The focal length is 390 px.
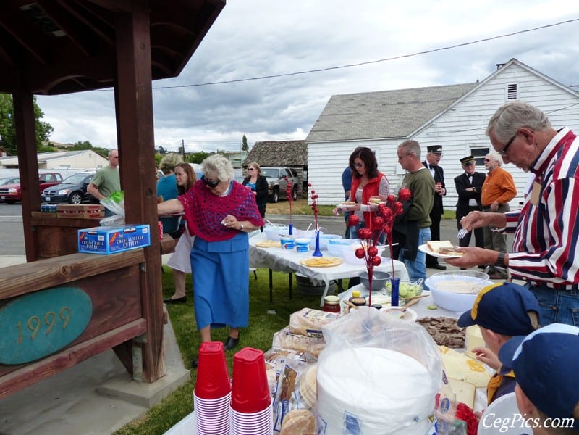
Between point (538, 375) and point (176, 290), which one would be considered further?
point (176, 290)

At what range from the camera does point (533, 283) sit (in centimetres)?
175

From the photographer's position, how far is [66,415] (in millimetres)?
2742

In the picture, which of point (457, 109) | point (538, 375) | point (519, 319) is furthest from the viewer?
point (457, 109)

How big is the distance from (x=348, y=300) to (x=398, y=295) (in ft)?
1.10

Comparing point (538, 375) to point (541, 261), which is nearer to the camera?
point (538, 375)

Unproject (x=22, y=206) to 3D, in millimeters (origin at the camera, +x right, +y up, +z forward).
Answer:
(-2856, 120, 4129)

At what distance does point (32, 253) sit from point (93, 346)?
209 centimetres

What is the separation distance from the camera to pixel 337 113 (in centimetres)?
1873

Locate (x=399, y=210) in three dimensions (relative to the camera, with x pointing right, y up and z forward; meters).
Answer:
(0.58, 0.04, 2.04)

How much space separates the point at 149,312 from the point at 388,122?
16.0m

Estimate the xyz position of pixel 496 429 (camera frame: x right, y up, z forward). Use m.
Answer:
(0.58, -0.59, 1.08)

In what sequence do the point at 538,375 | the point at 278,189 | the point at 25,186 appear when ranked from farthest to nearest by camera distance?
1. the point at 278,189
2. the point at 25,186
3. the point at 538,375

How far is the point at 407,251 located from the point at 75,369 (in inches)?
133

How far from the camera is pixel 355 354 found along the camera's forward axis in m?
1.06

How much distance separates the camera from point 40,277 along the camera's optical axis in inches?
83.0

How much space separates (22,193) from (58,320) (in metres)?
2.40

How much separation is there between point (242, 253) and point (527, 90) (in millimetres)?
14666

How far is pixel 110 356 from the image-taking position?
3.66 meters

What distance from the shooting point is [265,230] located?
5.28m

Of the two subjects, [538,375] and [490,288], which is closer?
[538,375]

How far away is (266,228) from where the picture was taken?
17.8 feet

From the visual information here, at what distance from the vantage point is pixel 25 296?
207 cm
